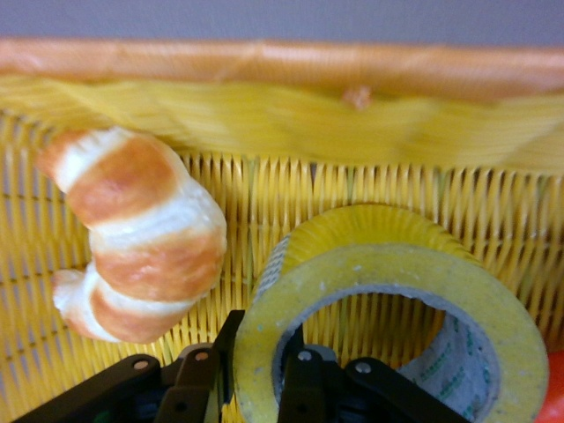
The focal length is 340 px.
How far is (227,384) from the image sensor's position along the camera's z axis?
0.13 meters

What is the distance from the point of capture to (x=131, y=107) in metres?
0.12

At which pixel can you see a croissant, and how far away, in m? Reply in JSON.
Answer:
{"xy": [140, 230], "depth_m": 0.125}

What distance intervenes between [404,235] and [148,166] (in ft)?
0.32

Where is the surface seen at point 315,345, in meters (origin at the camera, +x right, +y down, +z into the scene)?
(0.013, 0.054, 0.141)

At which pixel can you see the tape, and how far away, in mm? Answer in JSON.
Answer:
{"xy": [396, 263], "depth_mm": 107}

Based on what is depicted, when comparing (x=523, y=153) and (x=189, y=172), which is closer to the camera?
(x=523, y=153)

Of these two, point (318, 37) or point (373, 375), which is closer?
point (373, 375)

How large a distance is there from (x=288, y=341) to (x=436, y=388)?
79mm

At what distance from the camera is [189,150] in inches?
6.31

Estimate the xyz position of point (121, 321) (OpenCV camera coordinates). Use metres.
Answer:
(-0.068, 0.044, 0.141)

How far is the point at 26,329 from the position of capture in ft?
0.53

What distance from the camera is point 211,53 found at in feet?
0.31

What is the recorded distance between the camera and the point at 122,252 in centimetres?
12.6

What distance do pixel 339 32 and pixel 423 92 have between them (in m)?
0.07

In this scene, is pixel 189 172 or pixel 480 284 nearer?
pixel 480 284

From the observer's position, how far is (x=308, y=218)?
0.17 metres

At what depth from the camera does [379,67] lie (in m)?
0.09

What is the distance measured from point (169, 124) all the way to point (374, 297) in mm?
126
